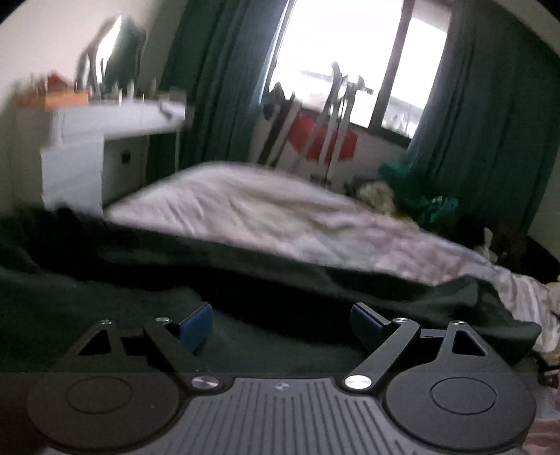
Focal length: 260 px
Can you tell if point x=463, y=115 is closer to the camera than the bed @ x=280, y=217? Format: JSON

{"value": false}

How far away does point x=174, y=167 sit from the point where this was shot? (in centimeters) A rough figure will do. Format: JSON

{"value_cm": 178}

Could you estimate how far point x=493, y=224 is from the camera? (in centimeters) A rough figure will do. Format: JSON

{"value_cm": 147}

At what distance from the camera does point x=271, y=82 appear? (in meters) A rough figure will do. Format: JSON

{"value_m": 1.77}

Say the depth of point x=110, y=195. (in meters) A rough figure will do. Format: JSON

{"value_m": 1.59}

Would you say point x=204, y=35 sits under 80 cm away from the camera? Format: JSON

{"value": false}

